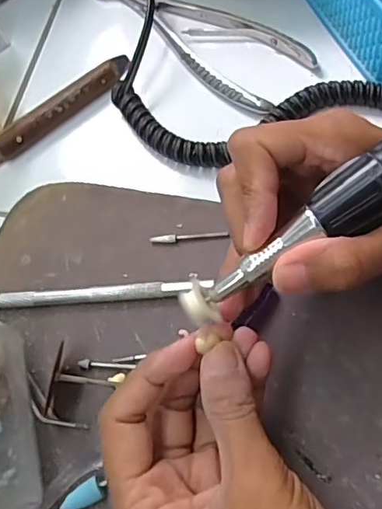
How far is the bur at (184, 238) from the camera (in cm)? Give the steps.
Edges: (150, 241), (229, 233)
Actual span ≈ 4.4 cm
Apparent span = sqrt((229 - 150)^2 + (241 - 233)^2) = 79 px
Focal length ≈ 530 px
Distance = focal length * actual span / apparent span = 530 * 4.4 / 79 = 29.5 cm
